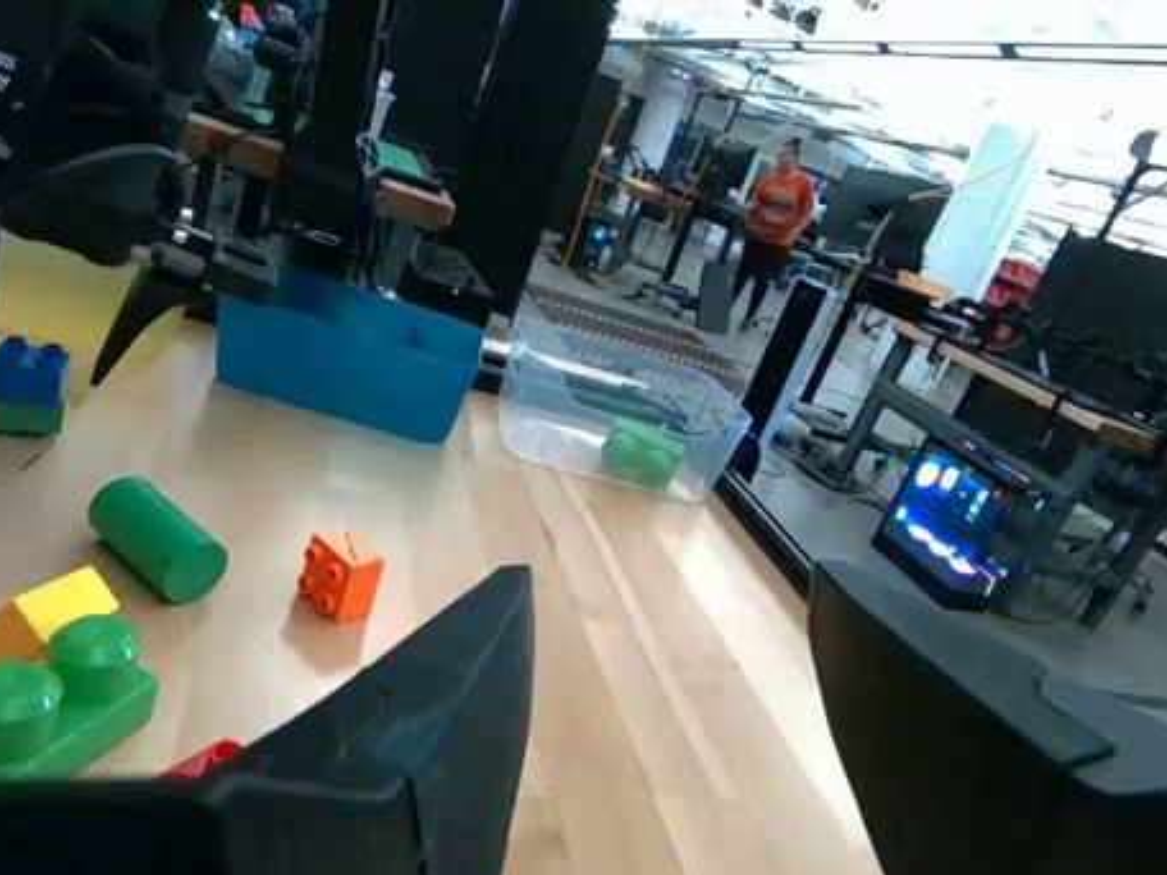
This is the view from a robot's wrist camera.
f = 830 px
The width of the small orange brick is 1.4 inches.
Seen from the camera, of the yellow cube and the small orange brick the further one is the small orange brick.
